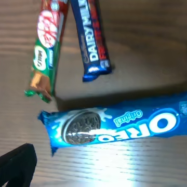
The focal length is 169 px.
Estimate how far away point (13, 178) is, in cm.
8.0
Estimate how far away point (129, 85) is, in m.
0.218
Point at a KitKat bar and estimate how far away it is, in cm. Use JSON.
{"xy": [47, 47], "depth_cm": 20.3}
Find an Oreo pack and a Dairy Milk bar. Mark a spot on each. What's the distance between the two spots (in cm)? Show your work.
Oreo pack: at (122, 125), depth ≈ 18.2 cm
Dairy Milk bar: at (94, 38), depth ≈ 19.8 cm
Difference in the image plane ≈ 10.3 cm
Depth difference = 19.8 − 18.2 = 1.6 cm
Straight-line distance = √(difference in the image plane² + depth difference²) = √(10.3² + 1.6²) = 10.4 cm
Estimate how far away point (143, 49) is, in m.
0.211
